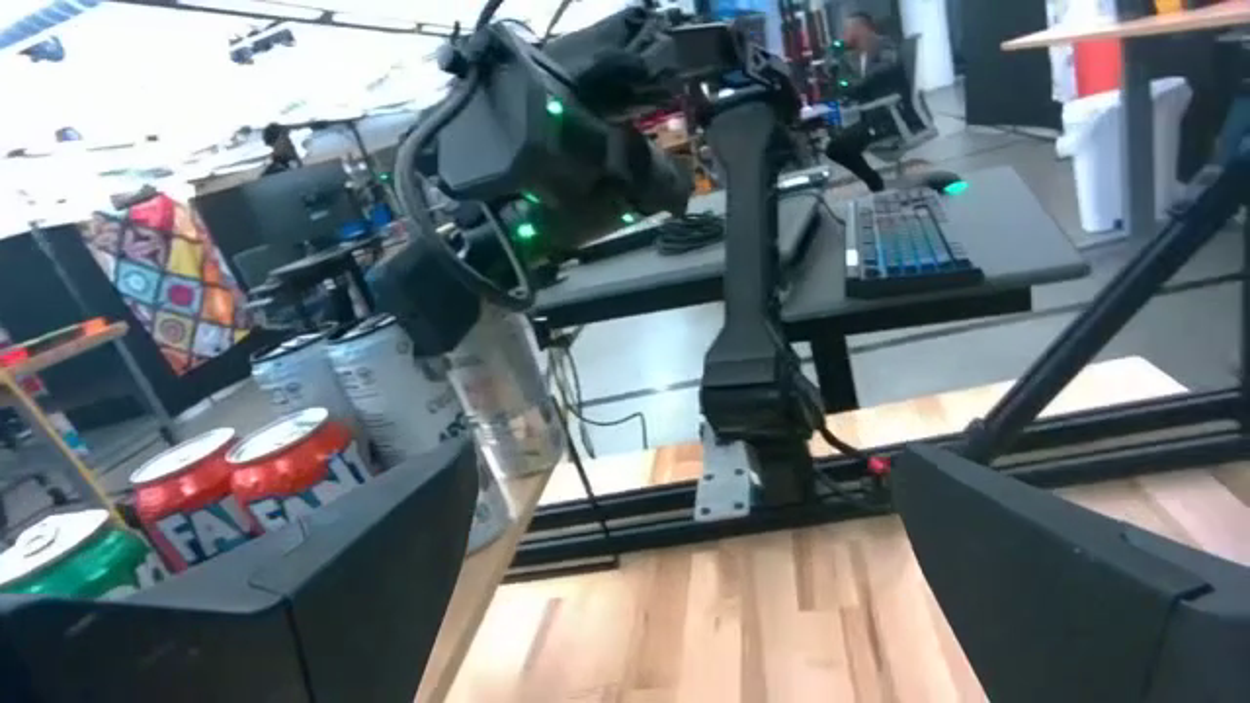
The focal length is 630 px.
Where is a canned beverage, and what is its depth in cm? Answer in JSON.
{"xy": [198, 524], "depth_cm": 34.1}
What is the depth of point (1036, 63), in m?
4.305
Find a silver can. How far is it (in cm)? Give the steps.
Location: (397, 387)
Edges: (355, 405), (442, 362)
Span in pixels = sqrt((442 - 355)**2 + (405 - 362)**2) = 97 px
Physical span ~ 5.5 cm
Distance = focal length * physical span / span in pixels = 630 * 5.5 / 97 = 35.7 cm
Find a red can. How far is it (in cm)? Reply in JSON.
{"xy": [297, 461], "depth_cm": 32.2}
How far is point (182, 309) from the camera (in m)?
4.933
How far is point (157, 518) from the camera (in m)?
0.336
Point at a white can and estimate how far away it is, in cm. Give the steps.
Location: (293, 372)
Edges: (277, 413), (340, 387)
Span in pixels = sqrt((340 - 277)**2 + (413 - 387)**2) = 68 px
Physical span ~ 4.0 cm
Distance = focal length * physical span / span in pixels = 630 * 4.0 / 68 = 37.1 cm
